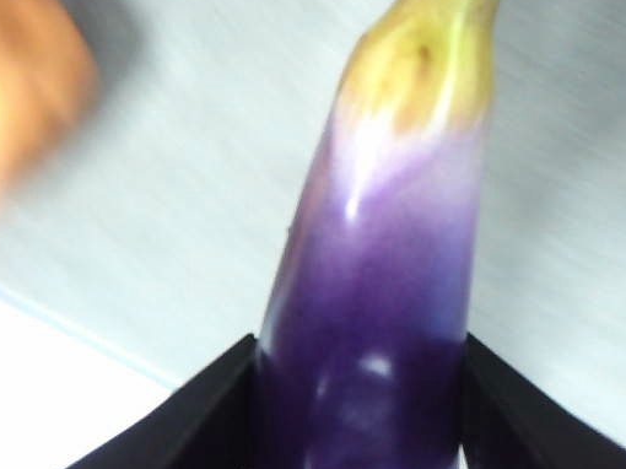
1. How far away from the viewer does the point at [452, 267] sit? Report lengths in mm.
Around 90 millimeters.
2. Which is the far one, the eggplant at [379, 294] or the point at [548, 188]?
The point at [548, 188].
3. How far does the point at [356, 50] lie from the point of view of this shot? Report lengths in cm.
Around 9.2 centimeters.
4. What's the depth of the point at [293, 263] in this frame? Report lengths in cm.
Around 9.1 centimeters.
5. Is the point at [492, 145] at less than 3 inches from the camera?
Nope.
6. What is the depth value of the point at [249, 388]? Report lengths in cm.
Around 10.5 centimeters.
